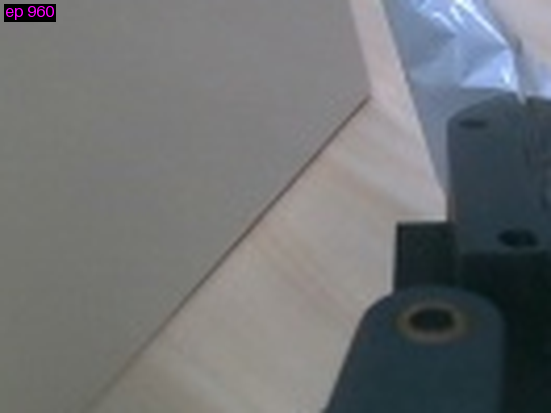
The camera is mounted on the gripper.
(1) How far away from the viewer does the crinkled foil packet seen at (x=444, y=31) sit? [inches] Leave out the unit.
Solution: 5.3
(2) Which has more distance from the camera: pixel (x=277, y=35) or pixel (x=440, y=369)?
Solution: pixel (x=277, y=35)
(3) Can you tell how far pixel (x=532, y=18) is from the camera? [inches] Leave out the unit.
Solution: 9.8
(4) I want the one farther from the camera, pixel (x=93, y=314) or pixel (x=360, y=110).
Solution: pixel (x=360, y=110)
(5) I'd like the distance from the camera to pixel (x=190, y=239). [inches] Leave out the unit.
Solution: 8.5
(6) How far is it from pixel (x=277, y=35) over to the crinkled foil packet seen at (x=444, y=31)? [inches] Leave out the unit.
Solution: 2.9
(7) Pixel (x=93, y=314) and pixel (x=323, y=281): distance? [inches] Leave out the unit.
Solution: 2.1
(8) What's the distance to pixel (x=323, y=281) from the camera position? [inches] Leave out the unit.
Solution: 8.7
